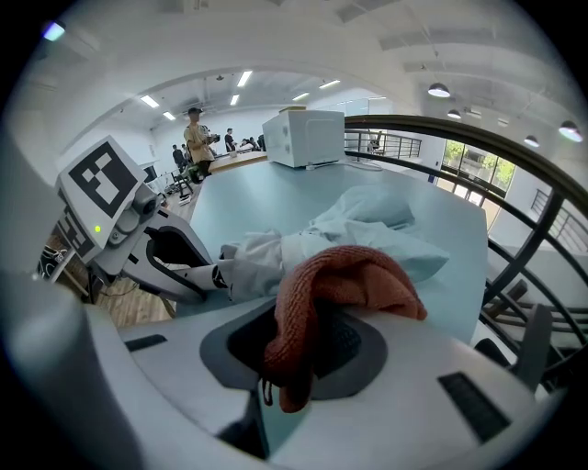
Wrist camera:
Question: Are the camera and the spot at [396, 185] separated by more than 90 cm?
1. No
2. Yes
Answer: 1

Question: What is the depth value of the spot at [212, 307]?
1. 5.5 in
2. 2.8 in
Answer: 1

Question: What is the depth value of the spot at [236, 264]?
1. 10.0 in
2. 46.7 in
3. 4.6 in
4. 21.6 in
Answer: 3

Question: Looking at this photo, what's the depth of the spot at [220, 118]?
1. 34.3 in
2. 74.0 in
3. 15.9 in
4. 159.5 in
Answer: 4

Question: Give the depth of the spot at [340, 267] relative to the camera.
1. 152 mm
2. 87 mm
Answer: 2

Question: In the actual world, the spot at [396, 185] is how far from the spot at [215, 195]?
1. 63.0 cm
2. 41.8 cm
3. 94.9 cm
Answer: 1

